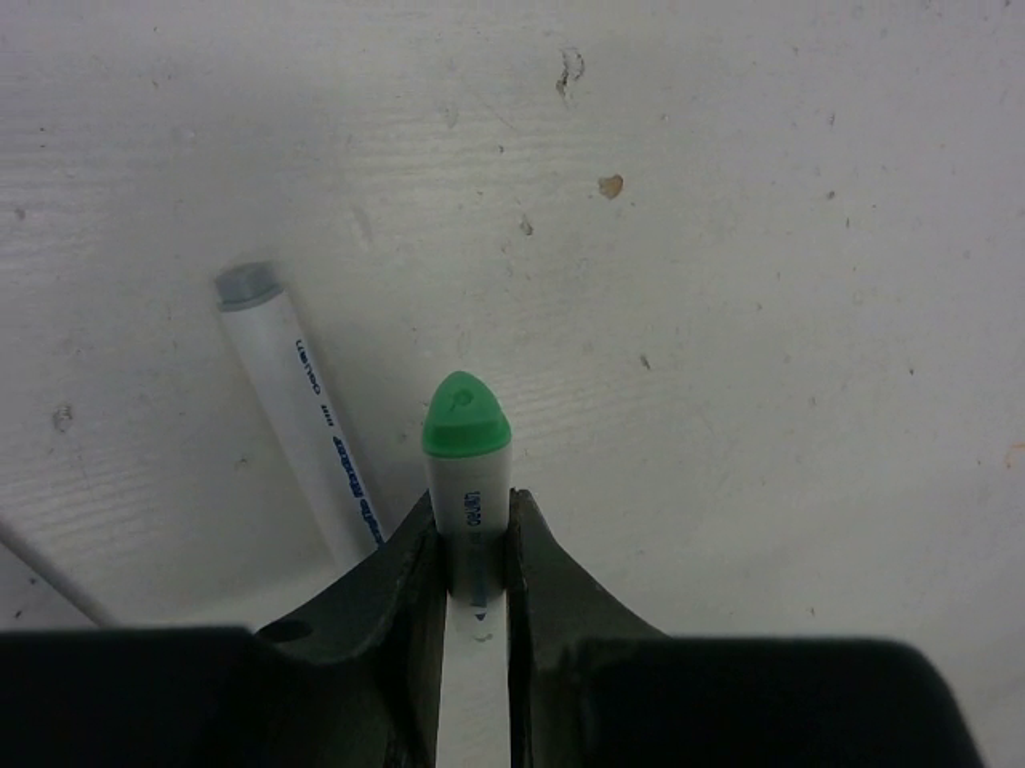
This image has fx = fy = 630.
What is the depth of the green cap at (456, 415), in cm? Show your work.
Real size ≈ 1.2 cm
Endpoints: (426, 415), (503, 415)
Size in pixels = 503 - 426 = 77 px
Distance = focal length * real size / size in pixels = 630 * 1.2 / 77 = 9.8 cm
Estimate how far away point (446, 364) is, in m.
0.148
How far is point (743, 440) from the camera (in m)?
0.191
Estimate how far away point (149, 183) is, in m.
0.116
